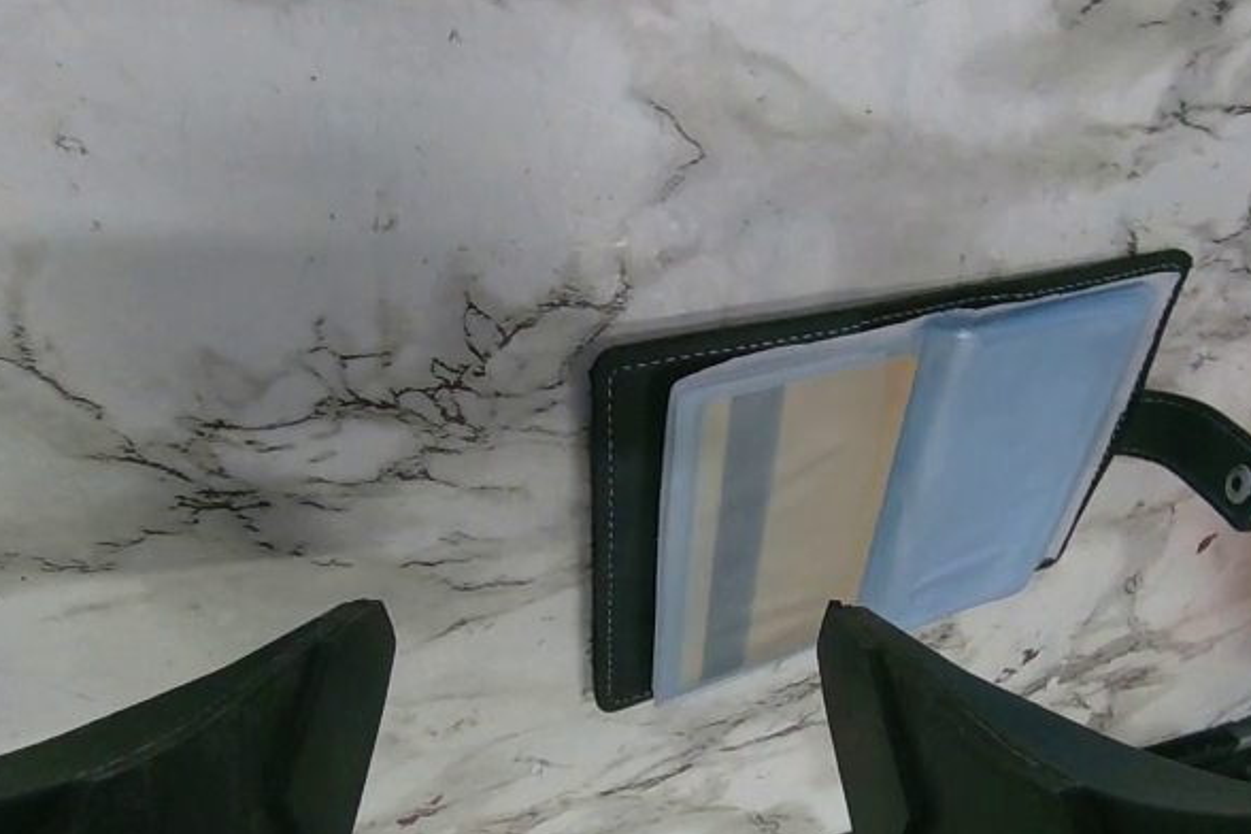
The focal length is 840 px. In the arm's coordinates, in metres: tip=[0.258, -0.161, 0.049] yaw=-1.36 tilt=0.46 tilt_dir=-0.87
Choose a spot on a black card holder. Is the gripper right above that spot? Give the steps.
Black card holder: at (1171, 430)
Where the gripper would land: (538, 507)
Offset right in the picture ≈ 0.177 m
Offset up in the picture ≈ -0.015 m, ignoring height (the point only appears above the landing spot because of the viewpoint)
Picture right, in the arm's axes = (cos(yaw), sin(yaw)) = (cos(-1.36), sin(-1.36)) = (0.209, -0.978)
Picture up, in the arm's axes = (-sin(yaw), cos(yaw)) = (0.978, 0.209)
Move = offset right × picture right + offset up × picture up = 0.177 × (0.209, -0.978) + (-0.015) × (0.978, 0.209) = (0.022, -0.176) m
Target = tip + move = (0.258, -0.161) + (0.022, -0.176) = (0.280, -0.337) m
Distance to move = √(0.022² + (-0.176)²) = 0.177 m
Lined up (within 0.02 m)? 0.177 ≥ 0.02, so no
